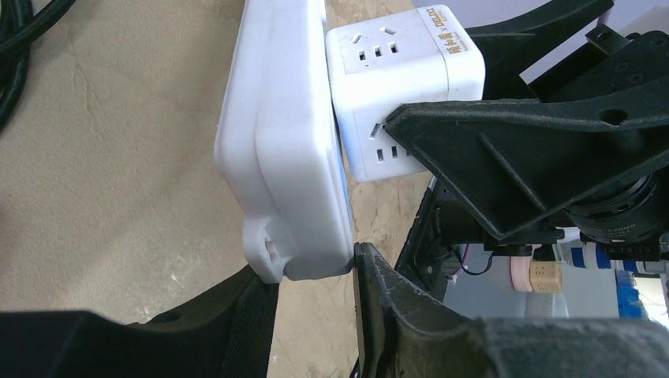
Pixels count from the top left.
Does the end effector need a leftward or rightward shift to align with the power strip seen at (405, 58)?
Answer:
right
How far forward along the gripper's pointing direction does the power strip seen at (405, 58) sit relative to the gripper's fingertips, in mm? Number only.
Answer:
40
